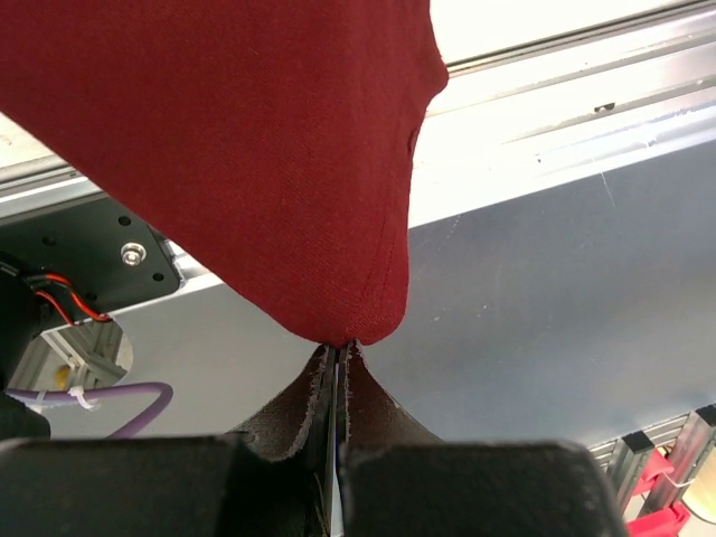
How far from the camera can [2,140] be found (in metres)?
0.20

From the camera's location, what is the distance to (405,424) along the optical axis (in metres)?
0.08

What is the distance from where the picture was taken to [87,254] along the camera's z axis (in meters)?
0.25

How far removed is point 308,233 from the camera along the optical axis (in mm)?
129

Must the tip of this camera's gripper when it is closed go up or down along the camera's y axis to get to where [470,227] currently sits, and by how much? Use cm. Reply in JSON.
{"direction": "up", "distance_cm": 5.5}

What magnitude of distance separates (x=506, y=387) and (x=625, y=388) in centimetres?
17.3

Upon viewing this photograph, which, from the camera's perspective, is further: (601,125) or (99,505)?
(601,125)

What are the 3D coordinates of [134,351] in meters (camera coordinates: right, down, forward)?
(-0.155, 0.054, 0.292)

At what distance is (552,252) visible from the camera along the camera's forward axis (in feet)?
1.10

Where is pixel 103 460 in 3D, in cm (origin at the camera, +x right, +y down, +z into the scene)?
(-2.0, 1.4, 3.2)

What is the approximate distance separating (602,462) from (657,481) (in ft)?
0.59

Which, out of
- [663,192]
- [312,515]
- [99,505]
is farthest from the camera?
[663,192]

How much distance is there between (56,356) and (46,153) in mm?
135

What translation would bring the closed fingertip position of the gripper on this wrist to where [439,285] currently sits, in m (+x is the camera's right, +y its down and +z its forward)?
(0.063, -0.014, 0.178)

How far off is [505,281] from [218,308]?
21.4 cm

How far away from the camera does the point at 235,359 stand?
12.68 inches

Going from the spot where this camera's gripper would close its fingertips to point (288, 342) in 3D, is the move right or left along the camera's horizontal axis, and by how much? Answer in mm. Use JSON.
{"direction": "left", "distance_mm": 49}

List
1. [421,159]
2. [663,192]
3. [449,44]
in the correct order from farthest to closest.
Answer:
[663,192] → [421,159] → [449,44]

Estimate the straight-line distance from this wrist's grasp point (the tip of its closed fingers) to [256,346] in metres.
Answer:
0.19

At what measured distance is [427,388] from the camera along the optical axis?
1.301 ft

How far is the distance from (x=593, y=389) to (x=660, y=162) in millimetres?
267

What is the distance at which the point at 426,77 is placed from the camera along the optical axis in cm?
22.8

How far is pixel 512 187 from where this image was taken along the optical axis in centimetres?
29.2

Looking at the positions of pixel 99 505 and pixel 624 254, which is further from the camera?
pixel 624 254

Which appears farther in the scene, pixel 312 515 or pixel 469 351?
pixel 469 351

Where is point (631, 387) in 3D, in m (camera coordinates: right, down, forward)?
(0.305, 0.132, 0.495)

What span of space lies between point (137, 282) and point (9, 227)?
0.221ft
